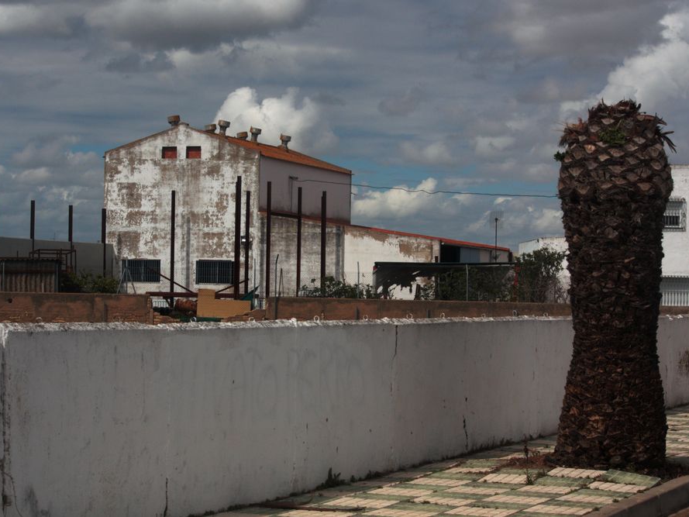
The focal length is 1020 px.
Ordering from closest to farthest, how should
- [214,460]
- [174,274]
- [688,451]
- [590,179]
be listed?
[214,460] < [590,179] < [688,451] < [174,274]

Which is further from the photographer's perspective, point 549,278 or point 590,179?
point 549,278

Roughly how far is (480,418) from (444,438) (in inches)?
36.3

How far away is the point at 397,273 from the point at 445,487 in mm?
36139

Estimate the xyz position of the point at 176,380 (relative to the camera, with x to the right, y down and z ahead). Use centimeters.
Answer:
(-128, 93, 772)

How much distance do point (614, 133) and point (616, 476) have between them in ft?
11.2

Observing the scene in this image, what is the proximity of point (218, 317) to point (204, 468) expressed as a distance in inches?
1099

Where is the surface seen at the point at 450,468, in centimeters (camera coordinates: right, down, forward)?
(112, 222, 1074)

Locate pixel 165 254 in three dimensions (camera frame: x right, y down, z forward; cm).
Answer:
(-1005, -22, 5698)

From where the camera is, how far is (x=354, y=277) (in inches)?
2025

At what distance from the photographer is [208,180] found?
56.8m

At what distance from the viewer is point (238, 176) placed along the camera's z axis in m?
52.9

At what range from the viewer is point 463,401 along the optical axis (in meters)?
11.9

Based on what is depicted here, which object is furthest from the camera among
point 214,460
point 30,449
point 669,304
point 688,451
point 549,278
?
point 669,304

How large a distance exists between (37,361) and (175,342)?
4.79 ft

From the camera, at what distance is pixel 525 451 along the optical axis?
35.9 ft

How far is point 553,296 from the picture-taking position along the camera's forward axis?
32.2 m

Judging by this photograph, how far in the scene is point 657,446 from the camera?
1028cm

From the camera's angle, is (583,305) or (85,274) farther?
(85,274)

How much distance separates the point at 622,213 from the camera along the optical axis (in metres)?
10.1

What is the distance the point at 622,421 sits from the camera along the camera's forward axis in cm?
1011

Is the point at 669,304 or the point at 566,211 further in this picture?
the point at 669,304

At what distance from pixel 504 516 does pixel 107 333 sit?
11.3ft
